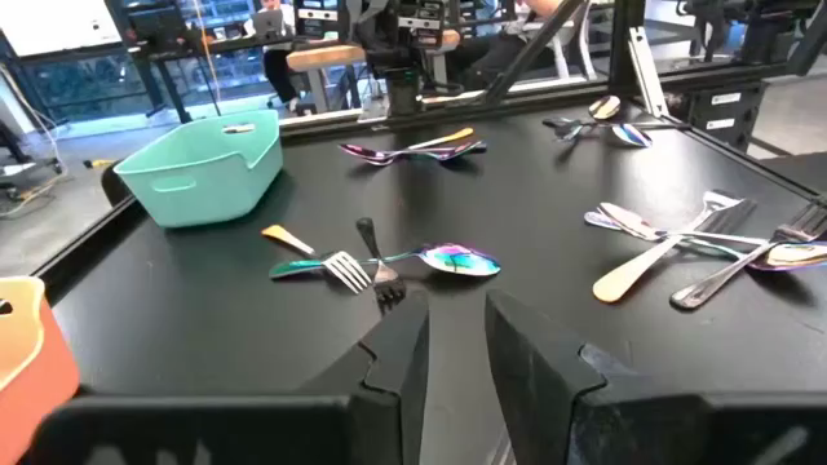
Measured at the fingertips, my distance to the dark fork at (389,284) is 23 centimeters.
The sideways correction needed to align the end effector with the slim utensil at (618,279) is 13 centimeters to the right.
The approach depth from the fingertips to the slim utensil at (618,279) is about 17 centimeters.
